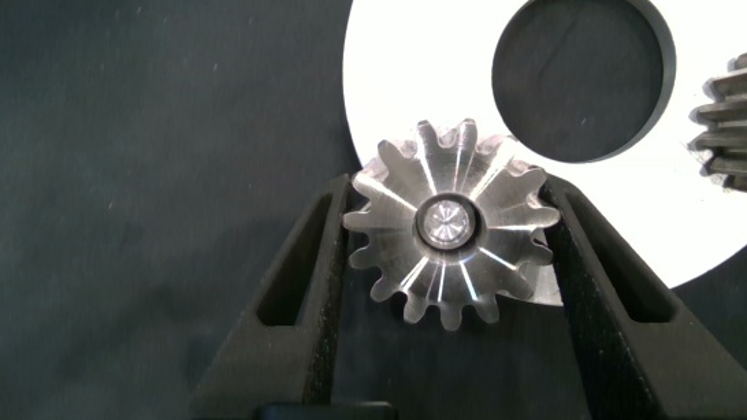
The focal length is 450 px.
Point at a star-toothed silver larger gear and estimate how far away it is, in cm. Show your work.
Location: (453, 218)
Opposite edges: (434, 306), (469, 120)
Apparent size = √((469 - 434)² + (306 - 120)²) = 189 px
Real size ≈ 4.4 cm
Distance from the camera = focal length × real size / apparent size = 450 × 4.4 / 189 = 10.5 cm
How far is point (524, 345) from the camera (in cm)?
14.7
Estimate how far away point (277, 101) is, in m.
0.145
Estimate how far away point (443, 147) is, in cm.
9.9
